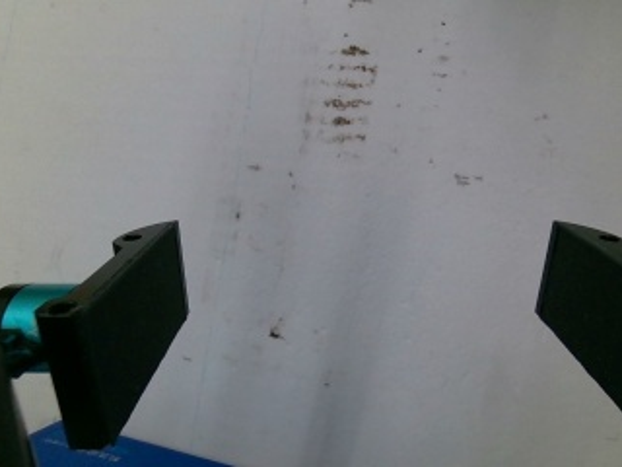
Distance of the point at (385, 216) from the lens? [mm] Around 248 mm.
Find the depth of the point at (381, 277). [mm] Around 246 mm.
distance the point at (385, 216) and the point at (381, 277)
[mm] Around 36 mm.
